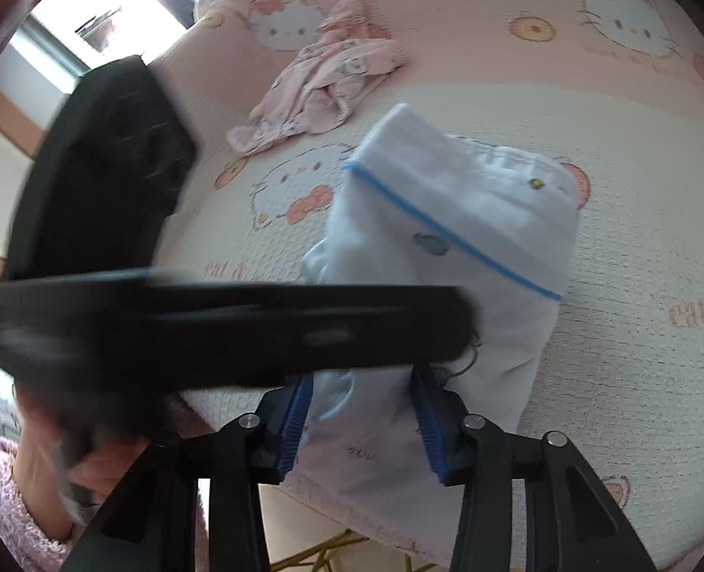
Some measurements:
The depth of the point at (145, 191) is 2.9 in.
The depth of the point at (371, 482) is 4.4 in.
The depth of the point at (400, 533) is 4.0 in.
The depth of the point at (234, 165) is 13.0 in.
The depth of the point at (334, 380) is 4.0 in.
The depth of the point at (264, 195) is 10.5 in.
